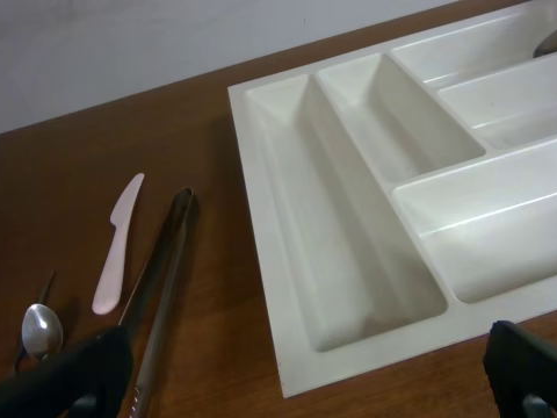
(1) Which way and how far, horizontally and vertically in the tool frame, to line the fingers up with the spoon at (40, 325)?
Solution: left: 18.9 centimeters, down: 11.5 centimeters
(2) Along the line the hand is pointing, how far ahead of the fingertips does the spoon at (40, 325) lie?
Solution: 12.7 centimeters
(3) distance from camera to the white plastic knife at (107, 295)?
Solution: 29.2 centimeters
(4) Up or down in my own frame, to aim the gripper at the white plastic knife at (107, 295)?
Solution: down
